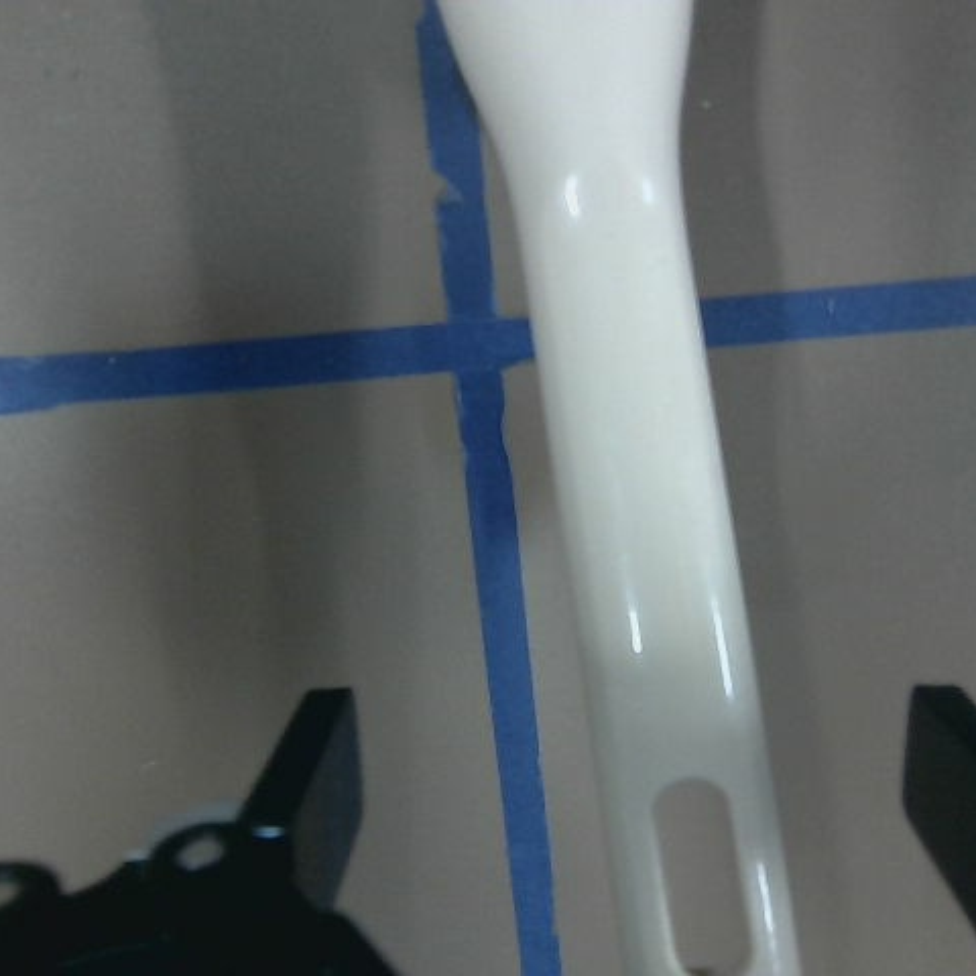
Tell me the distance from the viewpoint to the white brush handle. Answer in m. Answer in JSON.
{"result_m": 0.121}
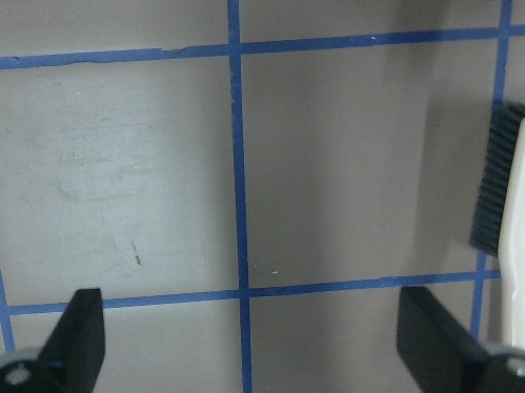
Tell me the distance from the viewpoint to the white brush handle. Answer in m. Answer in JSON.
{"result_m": 0.430}
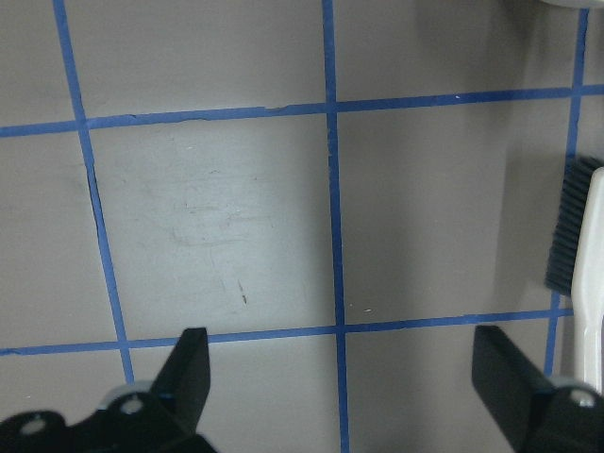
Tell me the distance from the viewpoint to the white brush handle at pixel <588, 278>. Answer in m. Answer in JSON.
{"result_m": 0.426}
